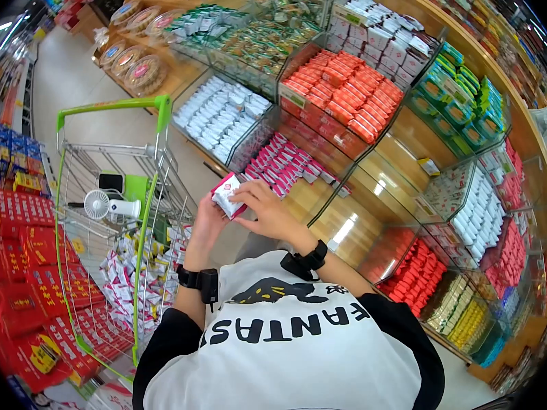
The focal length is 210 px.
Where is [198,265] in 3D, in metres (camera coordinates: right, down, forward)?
(-0.146, 0.119, 0.380)

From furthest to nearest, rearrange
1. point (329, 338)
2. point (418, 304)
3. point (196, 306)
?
point (418, 304), point (196, 306), point (329, 338)

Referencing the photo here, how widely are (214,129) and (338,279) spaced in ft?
1.795

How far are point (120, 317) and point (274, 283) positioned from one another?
106.9 cm

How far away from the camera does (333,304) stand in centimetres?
25.8

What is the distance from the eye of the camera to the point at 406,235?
0.589 m

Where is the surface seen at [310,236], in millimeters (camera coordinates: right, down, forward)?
(67, 59, 379)

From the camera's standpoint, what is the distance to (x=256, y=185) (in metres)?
0.386

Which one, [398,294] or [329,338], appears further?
[398,294]

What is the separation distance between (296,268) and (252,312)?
0.168 metres

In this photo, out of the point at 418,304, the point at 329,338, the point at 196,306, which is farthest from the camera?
the point at 418,304

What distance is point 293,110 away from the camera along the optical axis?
1.794 ft

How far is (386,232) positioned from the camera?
72.4cm

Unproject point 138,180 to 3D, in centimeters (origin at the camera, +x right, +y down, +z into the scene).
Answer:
(-46.8, -8.1, 61.9)

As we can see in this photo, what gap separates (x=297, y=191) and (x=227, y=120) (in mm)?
365

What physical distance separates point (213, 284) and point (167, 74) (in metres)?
1.044

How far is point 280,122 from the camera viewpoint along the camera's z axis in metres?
0.684

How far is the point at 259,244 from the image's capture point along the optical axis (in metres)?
0.662

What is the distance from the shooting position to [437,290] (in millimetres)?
580

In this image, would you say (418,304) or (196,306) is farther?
(418,304)

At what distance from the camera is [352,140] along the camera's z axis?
49.1 cm

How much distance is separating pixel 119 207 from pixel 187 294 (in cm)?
38.3

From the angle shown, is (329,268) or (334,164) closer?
(329,268)
